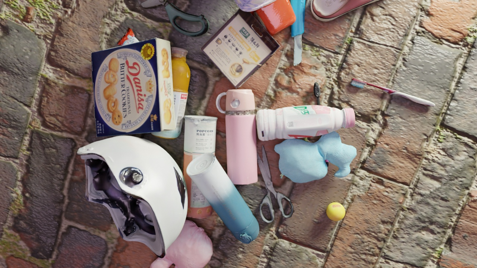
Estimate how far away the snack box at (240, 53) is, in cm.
70.8
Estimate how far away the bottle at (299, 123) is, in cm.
71.1
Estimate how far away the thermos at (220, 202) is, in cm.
70.6
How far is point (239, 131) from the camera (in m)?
0.699
